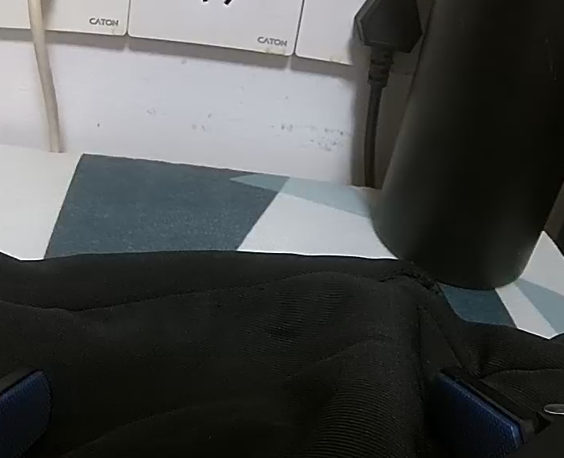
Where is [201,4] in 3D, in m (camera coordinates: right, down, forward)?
(-0.040, -0.115, 0.286)

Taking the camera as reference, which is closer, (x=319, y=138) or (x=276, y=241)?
(x=276, y=241)

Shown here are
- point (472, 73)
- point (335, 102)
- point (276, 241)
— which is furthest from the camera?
point (335, 102)

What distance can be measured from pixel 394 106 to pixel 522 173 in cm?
9.2

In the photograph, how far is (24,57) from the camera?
292 mm

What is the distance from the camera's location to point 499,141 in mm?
237

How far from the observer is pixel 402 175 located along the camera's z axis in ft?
0.898

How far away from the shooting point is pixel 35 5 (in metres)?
0.265

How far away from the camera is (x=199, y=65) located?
30.4cm

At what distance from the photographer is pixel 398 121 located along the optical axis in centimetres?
31.7

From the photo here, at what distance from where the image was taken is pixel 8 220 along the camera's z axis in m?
0.244

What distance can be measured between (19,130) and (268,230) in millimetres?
158

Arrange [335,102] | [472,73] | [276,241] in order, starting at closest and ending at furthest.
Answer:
[472,73]
[276,241]
[335,102]

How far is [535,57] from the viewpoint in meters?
0.217

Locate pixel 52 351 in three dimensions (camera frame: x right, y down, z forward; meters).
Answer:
(-0.055, 0.030, 0.132)

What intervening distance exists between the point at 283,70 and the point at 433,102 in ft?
0.310

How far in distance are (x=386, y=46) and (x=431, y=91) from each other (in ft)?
0.180

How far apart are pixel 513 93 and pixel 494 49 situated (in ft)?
0.064

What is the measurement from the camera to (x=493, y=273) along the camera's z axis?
26.8 cm

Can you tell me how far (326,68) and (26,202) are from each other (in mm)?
170

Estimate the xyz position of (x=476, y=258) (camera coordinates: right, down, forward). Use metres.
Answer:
(0.089, 0.013, 0.263)

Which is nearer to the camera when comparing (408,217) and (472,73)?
(472,73)
